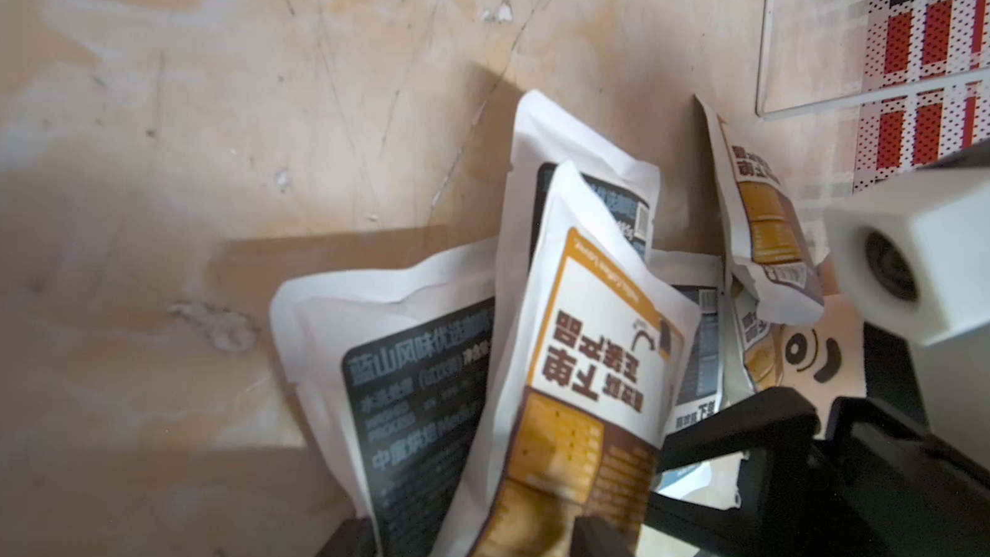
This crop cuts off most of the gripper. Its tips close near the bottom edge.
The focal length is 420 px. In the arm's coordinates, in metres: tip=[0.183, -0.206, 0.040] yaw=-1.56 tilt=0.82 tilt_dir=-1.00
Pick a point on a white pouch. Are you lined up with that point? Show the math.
White pouch: at (588, 375)
Going straight down, the gripper lands at: (472, 539)
Offset right in the picture ≈ 0.031 m
Offset up in the picture ≈ 0.032 m
Picture right, in the arm's axes = (cos(yaw), sin(yaw)) = (cos(-1.56), sin(-1.56)) = (0.011, -1.000)
Picture up, in the arm's axes = (-sin(yaw), cos(yaw)) = (1.000, 0.011)
Move = offset right × picture right + offset up × picture up = 0.031 × (0.011, -1.000) + 0.032 × (1.000, 0.011) = (0.032, -0.031) m
New position = tip + move = (0.183, -0.206) + (0.032, -0.031) = (0.215, -0.237) m
Length of the move = √(0.032² + (-0.031)²) = 0.045 m
Lined up (within 0.02 m)? 0.045 ≥ 0.02, so no
